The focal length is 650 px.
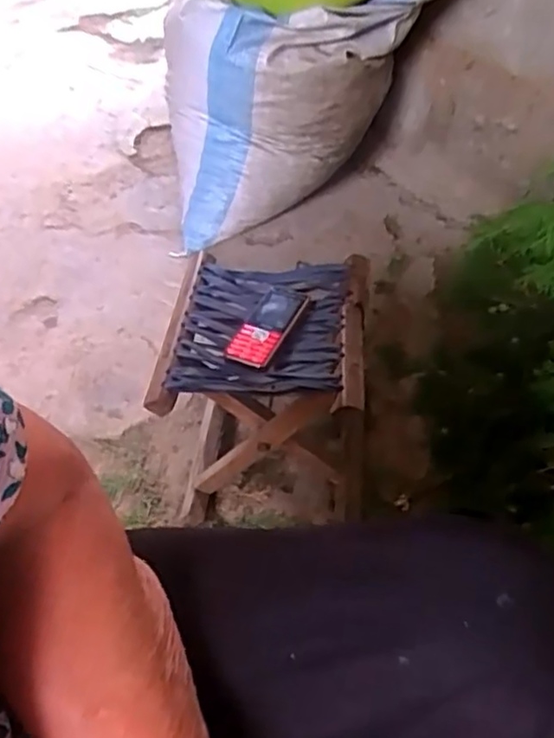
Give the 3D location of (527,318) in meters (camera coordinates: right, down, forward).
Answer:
(0.388, -0.077, 1.018)

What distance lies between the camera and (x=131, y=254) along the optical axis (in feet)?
4.110

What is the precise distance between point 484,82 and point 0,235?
3.139 ft

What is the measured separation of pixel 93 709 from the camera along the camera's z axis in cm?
25.5

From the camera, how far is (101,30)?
6.463 ft

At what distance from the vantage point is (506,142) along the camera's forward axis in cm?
112.3

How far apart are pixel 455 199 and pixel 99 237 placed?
27.57 inches

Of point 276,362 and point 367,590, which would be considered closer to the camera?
point 367,590

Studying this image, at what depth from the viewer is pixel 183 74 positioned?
1.136m

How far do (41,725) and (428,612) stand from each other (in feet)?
0.551

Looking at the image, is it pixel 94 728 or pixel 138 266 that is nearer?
pixel 94 728

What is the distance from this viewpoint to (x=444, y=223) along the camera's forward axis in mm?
1241

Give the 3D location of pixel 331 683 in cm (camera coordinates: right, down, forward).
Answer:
(2.4, 14.0, 28.5)

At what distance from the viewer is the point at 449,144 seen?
1250 mm

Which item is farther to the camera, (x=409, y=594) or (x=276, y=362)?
(x=276, y=362)

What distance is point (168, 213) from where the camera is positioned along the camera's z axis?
1.327m

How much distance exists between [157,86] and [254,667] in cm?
161.7

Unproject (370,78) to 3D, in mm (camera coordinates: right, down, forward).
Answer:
(156, -488, 1116)

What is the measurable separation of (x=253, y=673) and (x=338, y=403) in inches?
15.80

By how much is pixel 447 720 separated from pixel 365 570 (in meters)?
0.070

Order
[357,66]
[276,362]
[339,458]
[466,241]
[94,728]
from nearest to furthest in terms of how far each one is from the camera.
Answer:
[94,728]
[276,362]
[339,458]
[357,66]
[466,241]

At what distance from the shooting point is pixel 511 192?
112.6cm

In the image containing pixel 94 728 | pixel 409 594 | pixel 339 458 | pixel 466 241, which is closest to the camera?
pixel 94 728
